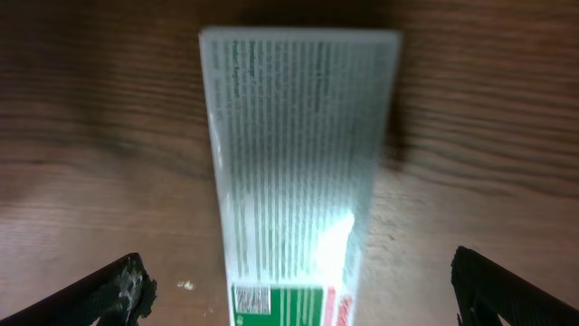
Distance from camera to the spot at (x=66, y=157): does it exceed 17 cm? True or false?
False.
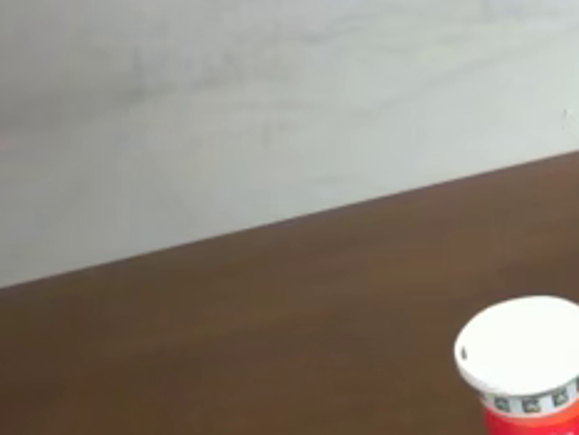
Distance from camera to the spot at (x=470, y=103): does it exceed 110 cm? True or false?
False.
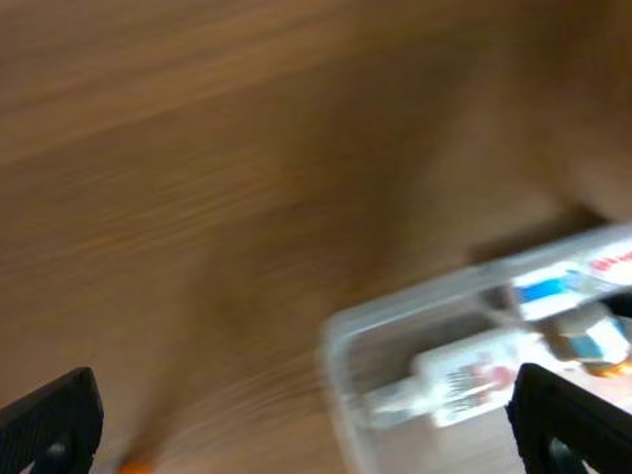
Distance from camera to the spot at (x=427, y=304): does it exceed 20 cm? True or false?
True.
